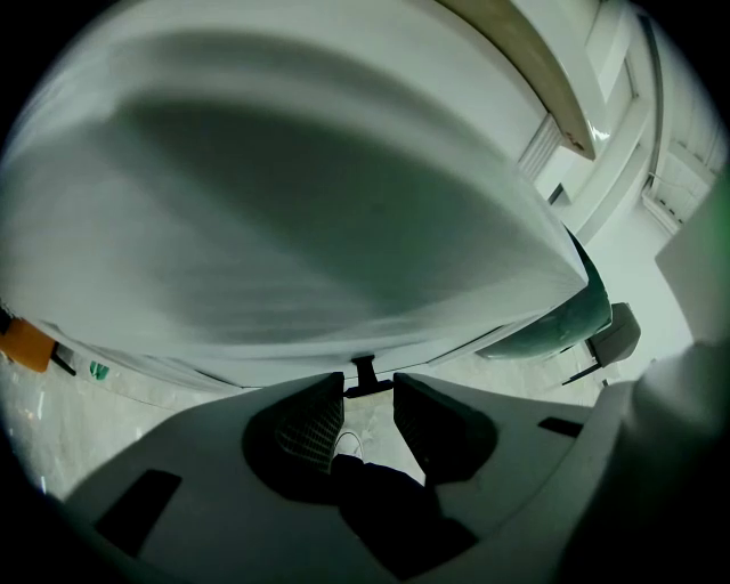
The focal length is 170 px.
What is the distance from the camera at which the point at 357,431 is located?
51.3 centimetres

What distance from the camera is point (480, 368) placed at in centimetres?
88.5

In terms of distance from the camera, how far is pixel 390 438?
529 millimetres
